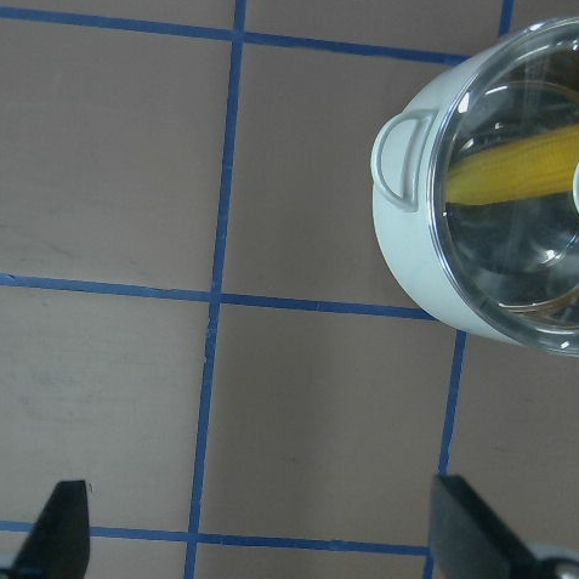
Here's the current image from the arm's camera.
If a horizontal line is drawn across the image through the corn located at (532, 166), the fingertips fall below it.
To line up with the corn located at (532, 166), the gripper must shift right.
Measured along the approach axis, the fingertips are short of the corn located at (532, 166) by 0.291 m.
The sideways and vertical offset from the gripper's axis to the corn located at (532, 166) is 0.239 m right and 0.123 m up.
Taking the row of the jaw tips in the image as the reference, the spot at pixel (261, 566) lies below it.
